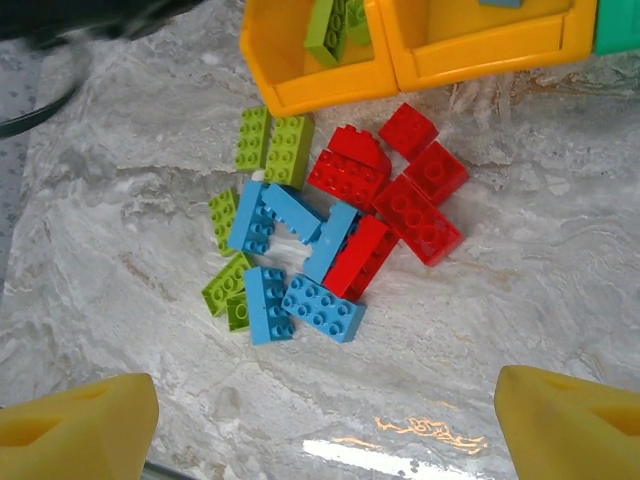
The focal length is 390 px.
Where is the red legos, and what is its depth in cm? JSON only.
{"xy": [400, 195], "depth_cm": 28.4}
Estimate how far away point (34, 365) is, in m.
0.545
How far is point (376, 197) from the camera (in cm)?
30.3
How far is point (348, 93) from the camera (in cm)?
31.0
